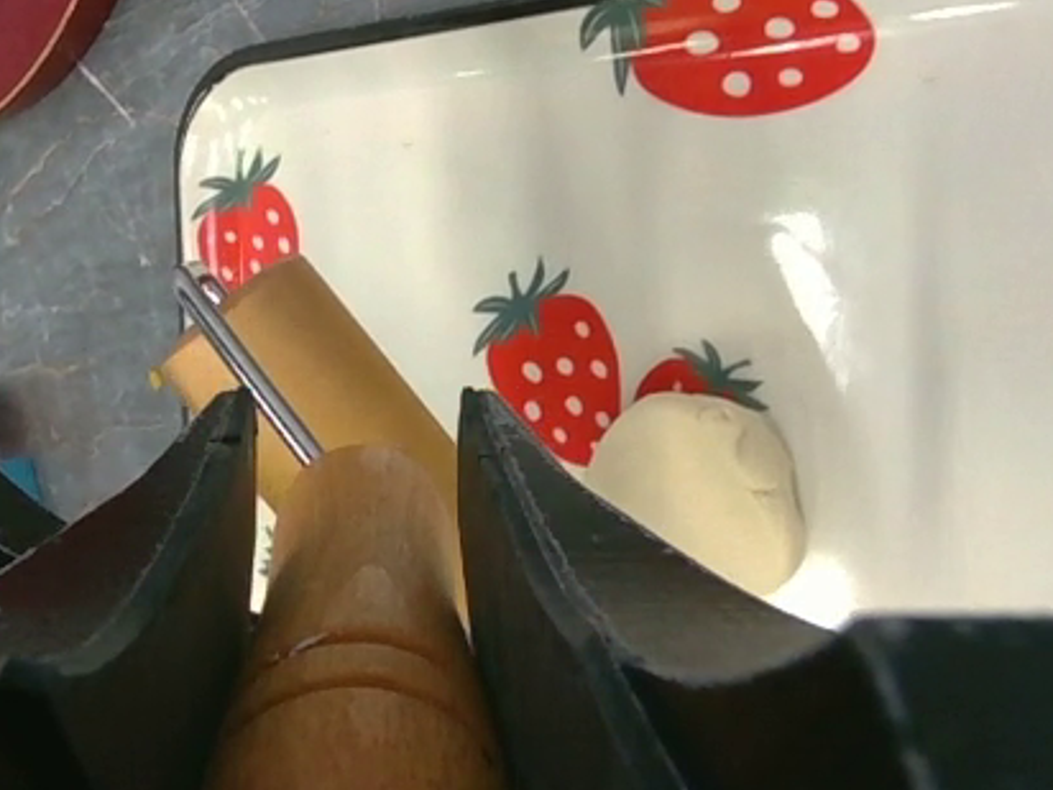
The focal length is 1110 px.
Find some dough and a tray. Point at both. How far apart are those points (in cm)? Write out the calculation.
Dough: at (696, 474), depth ≈ 30.2 cm
Tray: at (959, 182), depth ≈ 27.1 cm
Difference across the image ≈ 9.5 cm
Depth difference = 30.2 - 27.1 = 3.1 cm
Total distance = sqrt(difference across the image^2 + depth difference^2) = sqrt(9.5^2 + 3.1^2) = 10.0 cm
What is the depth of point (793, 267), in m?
0.298
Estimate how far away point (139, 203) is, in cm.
47.5
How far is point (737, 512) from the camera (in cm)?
29.7
